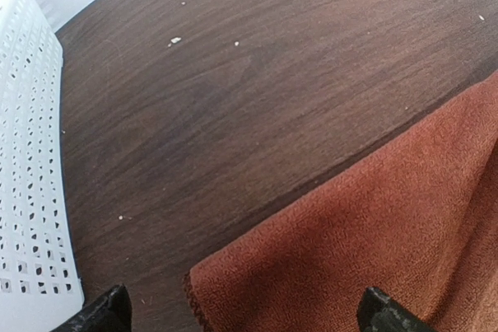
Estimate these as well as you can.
| the cloth at pixel [403, 224] L-R distance from jaws (millimeters; positive means right) | 77 |
| fingertip distance (the white perforated basket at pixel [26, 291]) (millimeters) | 110 |
| the cloth at pixel [403, 224] along-axis offset from the gripper tips (millimeters) | 32 |
| Wrist image vertical direction from the gripper axis for the cloth at pixel [403, 224] | up |
